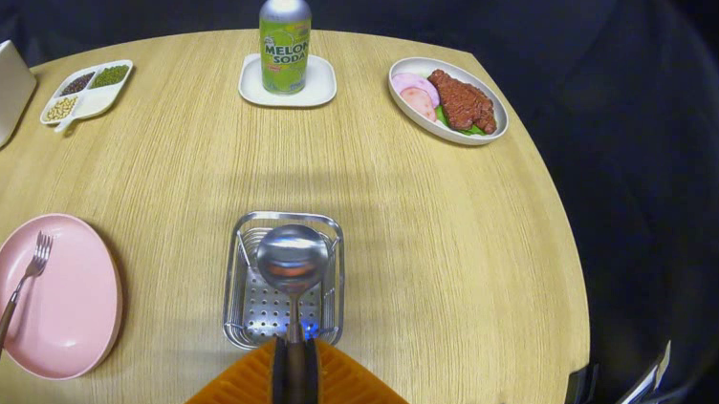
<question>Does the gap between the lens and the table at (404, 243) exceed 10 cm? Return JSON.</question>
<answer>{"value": true}</answer>
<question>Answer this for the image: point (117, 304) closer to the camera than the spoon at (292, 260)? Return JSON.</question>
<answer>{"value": false}</answer>
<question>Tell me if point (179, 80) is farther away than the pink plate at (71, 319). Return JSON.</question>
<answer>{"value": true}</answer>
